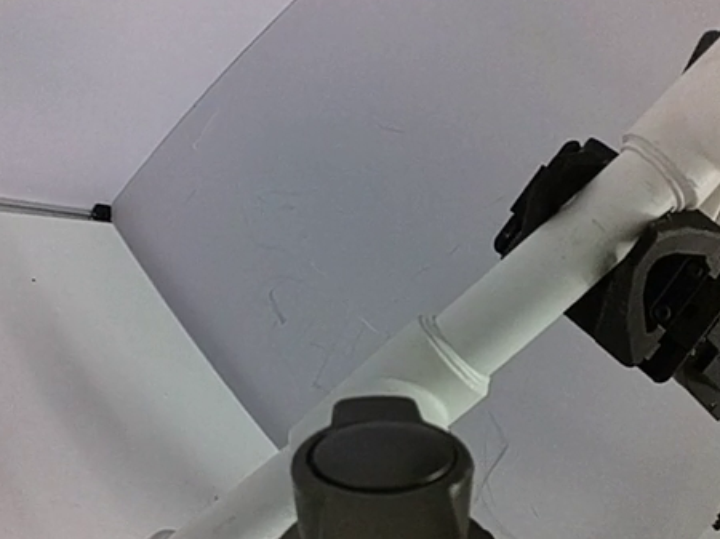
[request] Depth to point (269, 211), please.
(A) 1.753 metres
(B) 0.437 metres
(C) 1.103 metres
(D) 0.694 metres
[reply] (D) 0.694 metres
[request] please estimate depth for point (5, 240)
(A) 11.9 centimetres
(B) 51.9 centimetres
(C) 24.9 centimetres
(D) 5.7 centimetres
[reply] (B) 51.9 centimetres
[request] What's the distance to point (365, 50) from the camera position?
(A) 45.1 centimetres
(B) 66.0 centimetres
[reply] (B) 66.0 centimetres
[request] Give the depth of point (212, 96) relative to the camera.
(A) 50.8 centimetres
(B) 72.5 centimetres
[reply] (B) 72.5 centimetres
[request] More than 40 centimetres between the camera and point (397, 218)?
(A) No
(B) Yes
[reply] (B) Yes
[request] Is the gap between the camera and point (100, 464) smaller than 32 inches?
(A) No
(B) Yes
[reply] (B) Yes
